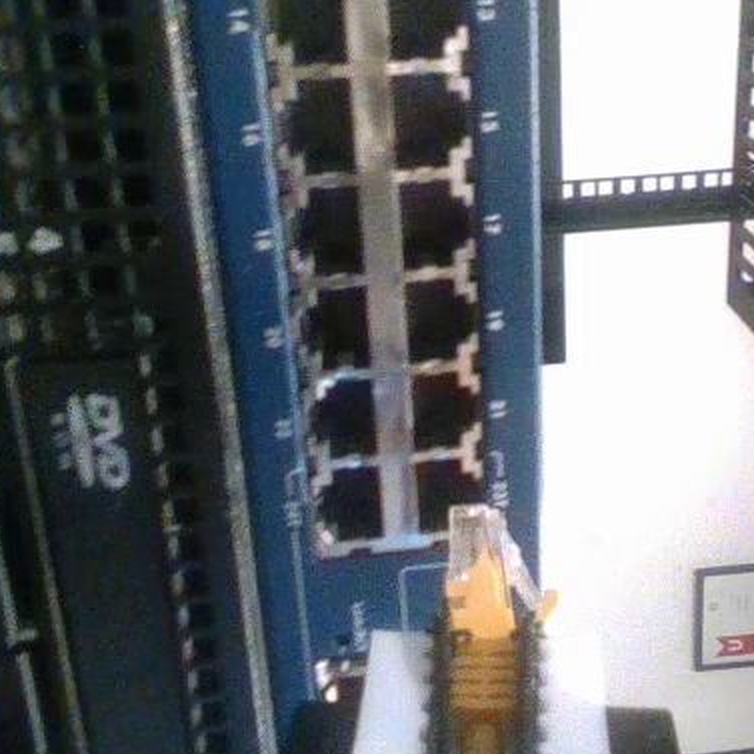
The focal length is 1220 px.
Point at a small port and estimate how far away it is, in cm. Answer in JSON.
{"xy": [435, 219], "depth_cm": 16.8}
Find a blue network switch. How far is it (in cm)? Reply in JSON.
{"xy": [365, 49], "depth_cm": 15.6}
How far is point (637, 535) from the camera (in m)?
3.319
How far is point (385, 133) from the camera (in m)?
0.160
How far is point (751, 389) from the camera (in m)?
3.082
